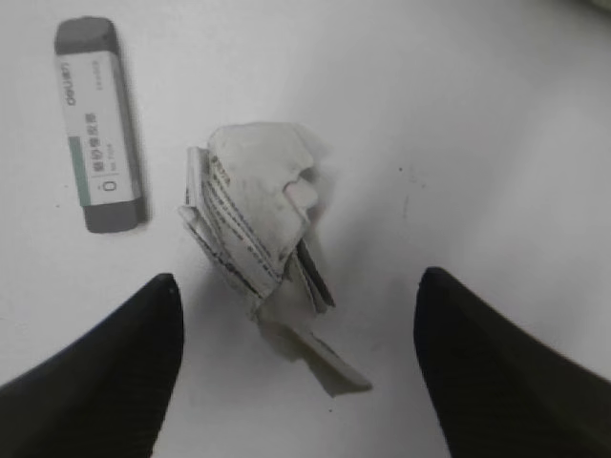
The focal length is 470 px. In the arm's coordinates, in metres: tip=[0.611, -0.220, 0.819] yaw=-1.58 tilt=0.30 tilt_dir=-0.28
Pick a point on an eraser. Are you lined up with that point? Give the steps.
Eraser: at (95, 176)
Going straight down, the gripper lands at: (293, 278)
Error right in the picture ~ -0.057 m
Error up in the picture ~ 0.033 m
Picture right, in the arm's axes = (cos(yaw), sin(yaw)) = (cos(-1.58), sin(-1.58)) = (-0.009, -1.000)
Picture up, in the arm's axes = (-sin(yaw), cos(yaw)) = (1.000, -0.009)
Move = error right * picture right + error up * picture up = -0.057 * (-0.009, -1.000) + 0.033 * (1.000, -0.009) = (0.034, 0.057) m
Goal = tip + move = (0.611, -0.220) + (0.034, 0.057) = (0.645, -0.163) m
Length of the move = sqrt(0.034**2 + 0.057**2) = 0.066 m
Lined up (within 0.02 m)? 0.066 >= 0.02, so no
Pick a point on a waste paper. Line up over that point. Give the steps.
Waste paper: at (263, 239)
Going straight down, the gripper lands at: (293, 278)
Error right in the picture ~ -0.010 m
Error up in the picture ~ 0.014 m
Picture right, in the arm's axes = (cos(yaw), sin(yaw)) = (cos(-1.58), sin(-1.58)) = (-0.009, -1.000)
Picture up, in the arm's axes = (-sin(yaw), cos(yaw)) = (1.000, -0.009)
Move = error right * picture right + error up * picture up = -0.010 * (-0.009, -1.000) + 0.014 * (1.000, -0.009) = (0.014, 0.010) m
Goal = tip + move = (0.611, -0.220) + (0.014, 0.010) = (0.625, -0.210) m
Length of the move = sqrt(0.014**2 + 0.010**2) = 0.017 m
Lined up already (within 0.02 m)? 0.017 < 0.02, so yes
